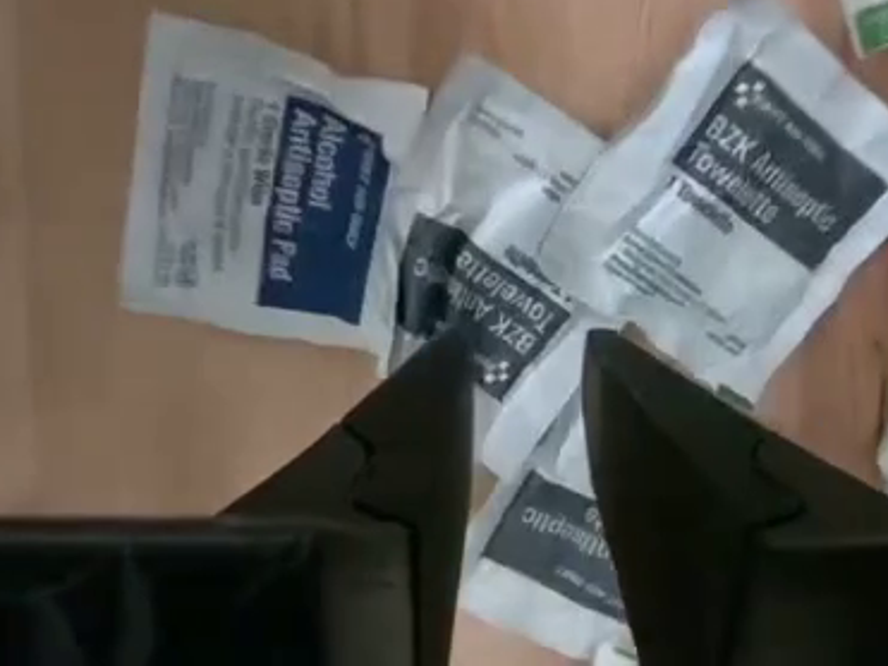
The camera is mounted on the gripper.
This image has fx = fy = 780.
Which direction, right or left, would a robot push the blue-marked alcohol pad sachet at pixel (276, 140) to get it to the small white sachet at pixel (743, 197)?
right

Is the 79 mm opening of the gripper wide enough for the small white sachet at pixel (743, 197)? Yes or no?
yes

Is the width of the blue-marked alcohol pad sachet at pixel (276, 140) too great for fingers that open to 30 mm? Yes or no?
yes

